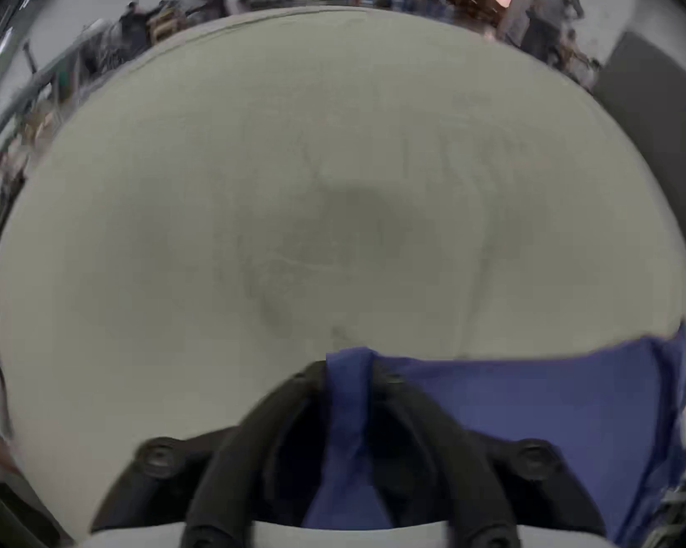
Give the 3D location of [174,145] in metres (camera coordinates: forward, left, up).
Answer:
(0.196, 0.190, 0.141)

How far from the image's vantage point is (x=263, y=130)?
19.6 centimetres

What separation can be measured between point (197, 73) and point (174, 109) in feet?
0.31

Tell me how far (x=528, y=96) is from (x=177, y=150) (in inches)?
20.21

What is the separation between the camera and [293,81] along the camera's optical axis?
199 millimetres

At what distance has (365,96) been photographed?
191 millimetres

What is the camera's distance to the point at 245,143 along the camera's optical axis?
19.9 centimetres

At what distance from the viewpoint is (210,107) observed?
19.5 centimetres

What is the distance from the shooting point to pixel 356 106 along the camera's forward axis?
19.0cm

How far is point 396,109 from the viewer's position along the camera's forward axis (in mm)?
188

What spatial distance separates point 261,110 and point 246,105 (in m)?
0.02

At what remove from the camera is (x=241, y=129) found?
0.641 feet

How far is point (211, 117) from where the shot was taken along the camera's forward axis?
7.68 inches

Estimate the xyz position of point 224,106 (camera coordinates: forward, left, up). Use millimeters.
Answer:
(194, 130, 179)

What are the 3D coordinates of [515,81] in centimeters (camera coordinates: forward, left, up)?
(24.3, -30.0, 32.8)
